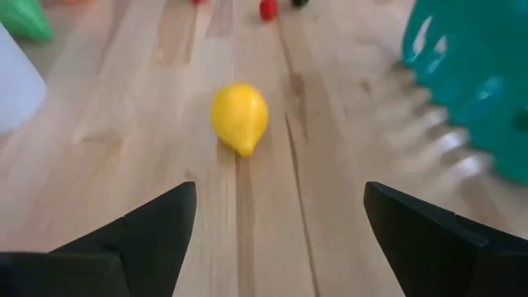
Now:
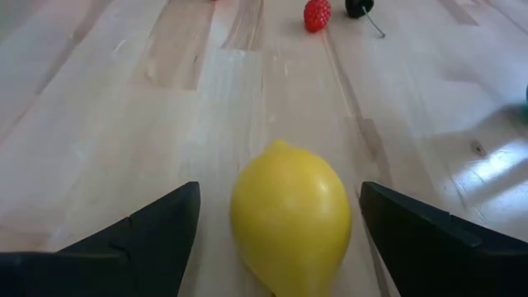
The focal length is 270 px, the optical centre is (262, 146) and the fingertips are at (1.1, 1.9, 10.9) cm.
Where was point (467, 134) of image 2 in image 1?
[361, 77]
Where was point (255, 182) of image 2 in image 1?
[220, 103]
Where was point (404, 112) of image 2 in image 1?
[322, 67]
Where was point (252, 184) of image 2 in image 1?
[220, 102]
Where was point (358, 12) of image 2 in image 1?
[299, 3]
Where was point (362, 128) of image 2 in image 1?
[293, 78]
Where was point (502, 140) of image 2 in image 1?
[382, 80]
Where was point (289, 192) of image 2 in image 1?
[236, 106]
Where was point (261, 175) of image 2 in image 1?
[222, 100]
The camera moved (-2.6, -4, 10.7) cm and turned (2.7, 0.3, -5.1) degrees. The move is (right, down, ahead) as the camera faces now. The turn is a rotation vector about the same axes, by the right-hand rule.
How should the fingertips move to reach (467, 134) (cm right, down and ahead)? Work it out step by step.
In image 1: (361, 77)
Lens distortion: small
Corrected for the turn = (361, 77) rotated by (-2.7, -0.3, 5.1) degrees = (364, 99)
Disparity in x = 364 − 467 = -103 px
Pixels from centre = 364 − 262 = 102 px
Depth = (focal length × move right − pixels from centre × move ahead) ÷ disparity = (270 × (-2.6) − 102 × 10.7) ÷ (-103) = (-702 − 1091.4) ÷ (-103) = -1793.4 ÷ (-103) = 17.4 cm
Right of the camera ≈ 13.4 cm
Down from the camera ≈ -0.8 cm
From the fingertips = (right, down, depth) − fingertips = (13.4, -0.8, 17.4) − (1.1, 1.9, 10.9) = (12.3, -2.7, 6.5) cm
Would the fingertips close on that exact spot? no
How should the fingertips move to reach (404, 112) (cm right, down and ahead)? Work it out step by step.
In image 1: (322, 67)
Lens distortion: small
Corrected for the turn = (322, 67) rotated by (-2.7, -0.3, 5.1) degrees = (326, 86)
Disparity in x = 326 − 404 = -78 px
Pixels from centre = 326 − 262 = 64 px
Depth = (focal length × move right − pixels from centre × move ahead) ÷ disparity = (270 × (-2.6) − 64 × 10.7) ÷ (-78) = (-702 − 684.8) ÷ (-78) = -1386.8 ÷ (-78) = 17.8 cm
Right of the camera ≈ 9.5 cm
Down from the camera ≈ -2.3 cm
From the fingertips = (right, down, depth) − fingertips = (9.5, -2.3, 17.8) − (1.1, 1.9, 10.9) = (8.4, -4.2, 6.9) cm
Would the fingertips close on that exact spot? no
